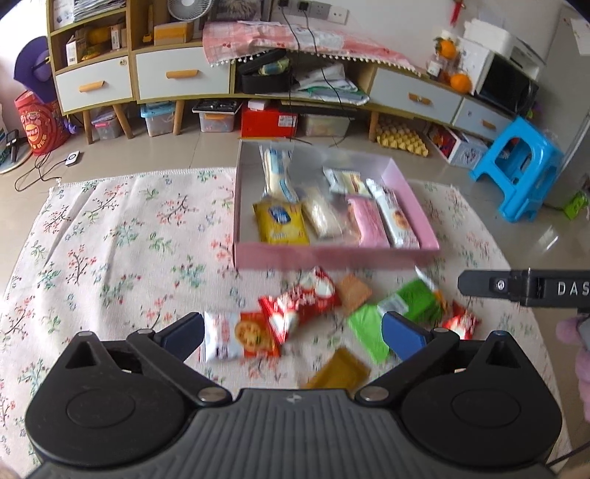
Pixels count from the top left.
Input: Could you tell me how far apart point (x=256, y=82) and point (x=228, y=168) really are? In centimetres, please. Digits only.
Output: 67.2
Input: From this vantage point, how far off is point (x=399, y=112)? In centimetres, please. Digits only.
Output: 101.4
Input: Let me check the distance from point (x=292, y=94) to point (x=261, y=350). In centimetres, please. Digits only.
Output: 95.8
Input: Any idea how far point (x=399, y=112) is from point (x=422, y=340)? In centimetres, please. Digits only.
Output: 118.8
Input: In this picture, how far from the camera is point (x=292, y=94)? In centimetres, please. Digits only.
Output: 91.5
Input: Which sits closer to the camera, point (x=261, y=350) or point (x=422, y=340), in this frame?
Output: point (x=422, y=340)
